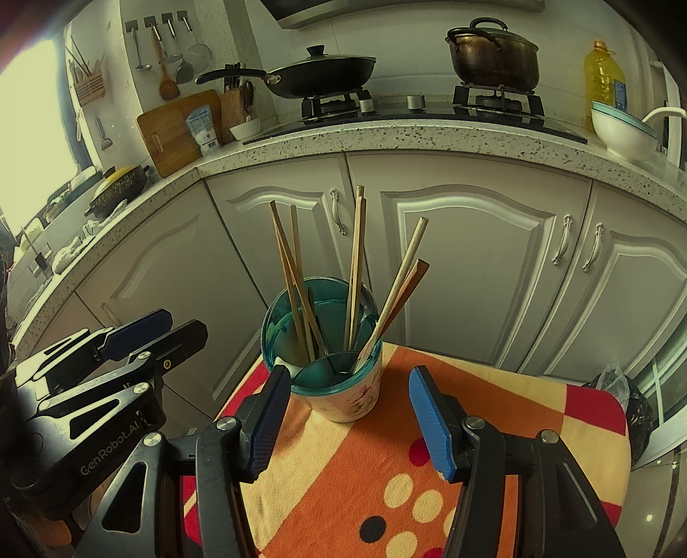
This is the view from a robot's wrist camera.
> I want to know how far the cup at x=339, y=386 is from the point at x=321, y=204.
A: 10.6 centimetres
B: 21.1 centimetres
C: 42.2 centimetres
C
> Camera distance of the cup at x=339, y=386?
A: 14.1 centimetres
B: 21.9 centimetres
B
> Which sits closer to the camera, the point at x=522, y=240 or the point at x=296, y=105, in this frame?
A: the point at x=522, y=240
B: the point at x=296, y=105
A
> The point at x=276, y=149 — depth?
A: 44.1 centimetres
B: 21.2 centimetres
A
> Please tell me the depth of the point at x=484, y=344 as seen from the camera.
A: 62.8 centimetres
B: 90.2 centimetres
A
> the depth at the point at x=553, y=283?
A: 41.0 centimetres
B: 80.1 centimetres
A
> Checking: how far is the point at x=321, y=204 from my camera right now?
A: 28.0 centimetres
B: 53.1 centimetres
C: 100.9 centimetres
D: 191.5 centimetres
B
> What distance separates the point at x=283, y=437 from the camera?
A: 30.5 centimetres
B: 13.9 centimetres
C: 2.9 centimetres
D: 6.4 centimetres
A
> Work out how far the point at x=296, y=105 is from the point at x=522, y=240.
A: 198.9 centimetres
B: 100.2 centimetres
B
